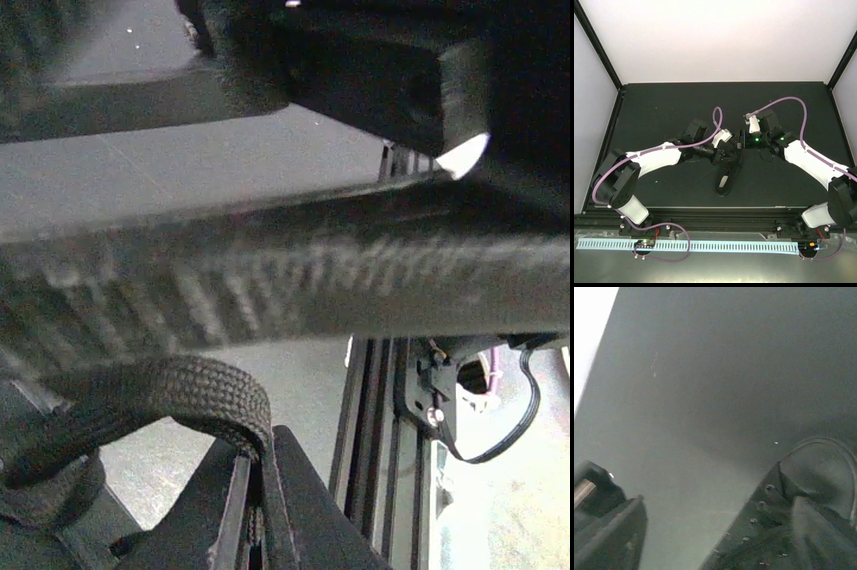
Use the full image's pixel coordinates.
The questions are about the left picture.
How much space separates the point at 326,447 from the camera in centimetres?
30.4

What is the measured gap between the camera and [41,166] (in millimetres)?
240

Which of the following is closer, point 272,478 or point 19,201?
point 272,478

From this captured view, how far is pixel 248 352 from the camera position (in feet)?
0.947

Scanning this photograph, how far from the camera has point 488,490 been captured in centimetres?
40.8

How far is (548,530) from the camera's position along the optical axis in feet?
1.495

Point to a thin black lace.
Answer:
(182, 394)

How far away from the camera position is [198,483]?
0.065 metres

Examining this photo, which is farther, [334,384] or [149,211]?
[334,384]

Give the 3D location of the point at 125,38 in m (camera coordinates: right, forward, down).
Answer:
(-0.114, 0.324, -0.176)

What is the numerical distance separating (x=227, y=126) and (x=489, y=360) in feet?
1.174

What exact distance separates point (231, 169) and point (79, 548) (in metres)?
0.269

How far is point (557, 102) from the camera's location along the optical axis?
0.040 metres

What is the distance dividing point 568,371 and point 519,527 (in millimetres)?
304

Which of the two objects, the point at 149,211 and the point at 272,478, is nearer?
the point at 272,478

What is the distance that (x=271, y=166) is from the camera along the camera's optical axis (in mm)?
386

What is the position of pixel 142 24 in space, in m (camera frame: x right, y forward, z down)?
(-0.108, 0.343, -0.196)

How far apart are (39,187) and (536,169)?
246 millimetres
